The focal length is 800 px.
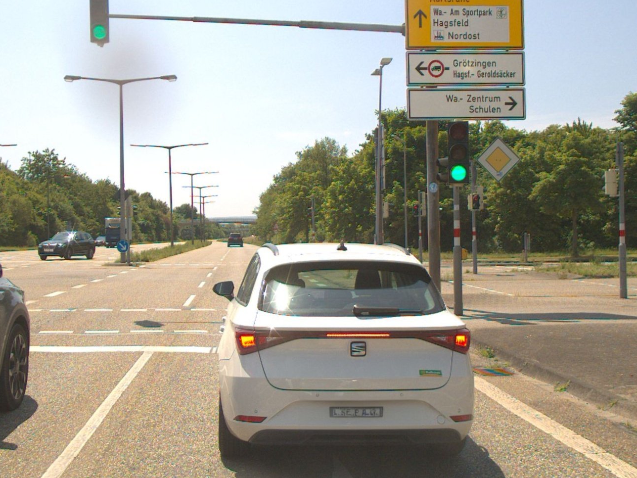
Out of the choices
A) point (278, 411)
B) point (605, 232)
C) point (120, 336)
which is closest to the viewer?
point (278, 411)

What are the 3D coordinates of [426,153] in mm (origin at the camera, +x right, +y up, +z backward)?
(8197, 6261, -61636)

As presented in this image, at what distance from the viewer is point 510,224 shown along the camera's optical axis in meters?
59.9

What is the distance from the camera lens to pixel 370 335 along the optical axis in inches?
191

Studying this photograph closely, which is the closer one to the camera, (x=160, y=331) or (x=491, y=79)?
(x=160, y=331)

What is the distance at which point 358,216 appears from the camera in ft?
212

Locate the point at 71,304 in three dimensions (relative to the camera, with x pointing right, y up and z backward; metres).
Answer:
(-5.40, -1.37, -17.16)

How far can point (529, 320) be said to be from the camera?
547 inches

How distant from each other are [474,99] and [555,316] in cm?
501

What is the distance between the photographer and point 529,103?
17.5 m

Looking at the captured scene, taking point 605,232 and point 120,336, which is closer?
point 120,336

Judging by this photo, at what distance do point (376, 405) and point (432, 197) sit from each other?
4525cm

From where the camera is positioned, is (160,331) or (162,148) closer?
(160,331)

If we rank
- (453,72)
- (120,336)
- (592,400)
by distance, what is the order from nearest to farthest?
(592,400) → (120,336) → (453,72)

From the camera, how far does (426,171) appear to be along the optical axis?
6078 centimetres

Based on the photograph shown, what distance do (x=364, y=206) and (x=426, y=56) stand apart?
47174 mm

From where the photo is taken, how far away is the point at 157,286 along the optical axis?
2346cm

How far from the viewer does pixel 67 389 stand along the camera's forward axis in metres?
7.73

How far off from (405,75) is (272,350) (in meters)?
13.0

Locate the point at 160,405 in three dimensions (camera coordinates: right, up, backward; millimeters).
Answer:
(-1422, -1431, -7141)

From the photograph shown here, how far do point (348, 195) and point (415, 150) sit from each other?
681 cm

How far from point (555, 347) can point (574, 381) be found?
6.88 ft

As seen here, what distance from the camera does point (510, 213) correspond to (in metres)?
58.4
